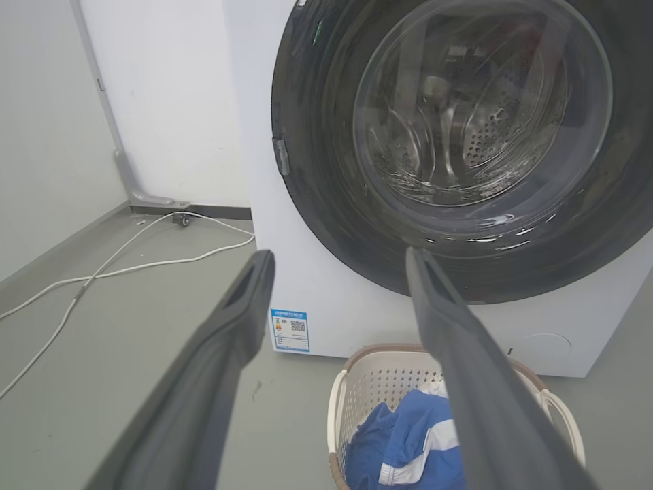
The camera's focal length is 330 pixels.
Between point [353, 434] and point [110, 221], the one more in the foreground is point [353, 434].
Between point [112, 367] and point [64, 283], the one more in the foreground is point [112, 367].
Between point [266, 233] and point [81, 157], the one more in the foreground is point [266, 233].
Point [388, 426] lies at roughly 47.5 centimeters from the camera.
